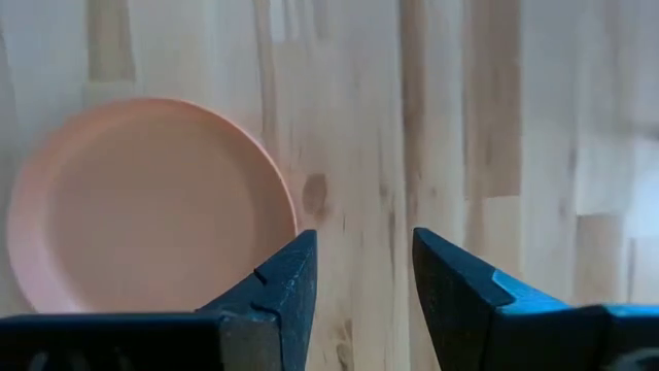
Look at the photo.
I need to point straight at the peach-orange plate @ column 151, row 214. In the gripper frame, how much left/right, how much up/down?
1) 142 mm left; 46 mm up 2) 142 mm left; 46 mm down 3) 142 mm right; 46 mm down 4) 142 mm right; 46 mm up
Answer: 2)
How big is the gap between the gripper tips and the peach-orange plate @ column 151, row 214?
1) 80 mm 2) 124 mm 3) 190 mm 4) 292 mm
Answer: 3)
